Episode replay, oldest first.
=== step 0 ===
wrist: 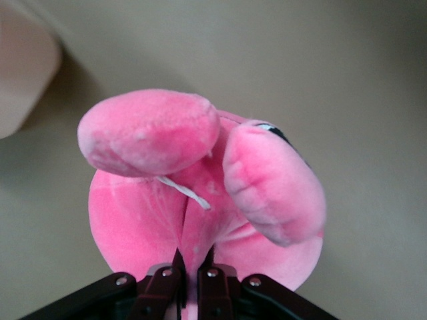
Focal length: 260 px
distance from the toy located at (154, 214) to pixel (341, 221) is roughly 13 inches
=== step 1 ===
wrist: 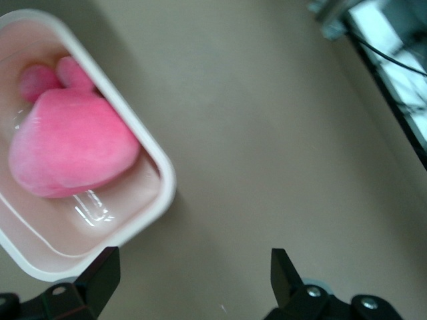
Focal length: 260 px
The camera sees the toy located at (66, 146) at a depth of 14 inches.
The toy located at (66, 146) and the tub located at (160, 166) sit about 5 inches from each other.
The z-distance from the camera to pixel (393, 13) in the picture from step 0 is 13 inches.
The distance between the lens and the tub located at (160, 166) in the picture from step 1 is 14 inches.
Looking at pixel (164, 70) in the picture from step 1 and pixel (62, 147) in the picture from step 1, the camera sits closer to pixel (62, 147) in the picture from step 1.
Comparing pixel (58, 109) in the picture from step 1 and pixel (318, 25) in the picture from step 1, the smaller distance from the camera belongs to pixel (58, 109) in the picture from step 1.
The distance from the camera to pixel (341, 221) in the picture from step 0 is 15 inches.
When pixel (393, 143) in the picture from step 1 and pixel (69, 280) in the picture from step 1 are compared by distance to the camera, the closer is pixel (69, 280) in the picture from step 1.
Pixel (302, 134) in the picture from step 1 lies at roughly 20 inches from the camera.
